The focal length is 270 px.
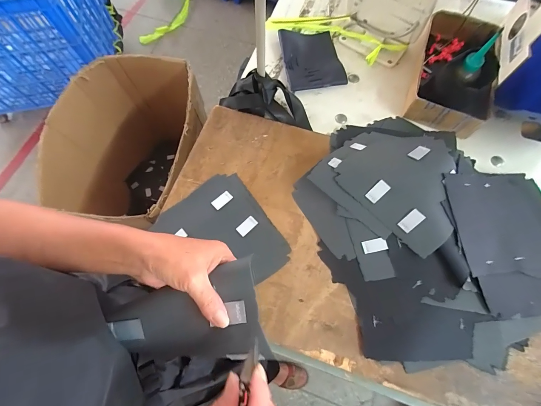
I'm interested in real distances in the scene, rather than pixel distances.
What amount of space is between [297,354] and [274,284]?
0.111 meters

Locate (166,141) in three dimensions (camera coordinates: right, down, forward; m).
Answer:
(-0.493, -0.290, 1.271)

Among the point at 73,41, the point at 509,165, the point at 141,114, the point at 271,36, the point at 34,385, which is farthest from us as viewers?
the point at 73,41

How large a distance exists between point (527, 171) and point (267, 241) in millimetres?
544

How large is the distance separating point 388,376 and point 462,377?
0.110m

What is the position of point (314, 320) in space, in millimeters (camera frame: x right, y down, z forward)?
(70, 188, 432)

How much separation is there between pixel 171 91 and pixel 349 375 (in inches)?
42.01

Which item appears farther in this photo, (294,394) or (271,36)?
(294,394)

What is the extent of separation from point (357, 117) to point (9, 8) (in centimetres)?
153.4

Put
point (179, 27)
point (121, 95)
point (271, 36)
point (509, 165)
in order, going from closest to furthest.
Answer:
point (509, 165) < point (271, 36) < point (121, 95) < point (179, 27)

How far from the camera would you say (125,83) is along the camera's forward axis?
1009 millimetres

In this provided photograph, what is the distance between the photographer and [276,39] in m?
0.649

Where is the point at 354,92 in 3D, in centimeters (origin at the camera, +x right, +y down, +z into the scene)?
(18.9, -25.0, 60.7)

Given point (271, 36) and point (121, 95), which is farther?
point (121, 95)

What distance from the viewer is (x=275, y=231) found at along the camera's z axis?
0.474 m

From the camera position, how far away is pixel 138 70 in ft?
3.153

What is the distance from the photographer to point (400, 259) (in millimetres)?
427

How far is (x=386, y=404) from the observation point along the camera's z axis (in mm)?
1078

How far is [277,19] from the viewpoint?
2.260 ft

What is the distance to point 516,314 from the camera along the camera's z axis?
1.384ft

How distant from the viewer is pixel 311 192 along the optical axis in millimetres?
478

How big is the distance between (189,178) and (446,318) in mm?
496

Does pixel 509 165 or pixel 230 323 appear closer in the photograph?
pixel 230 323
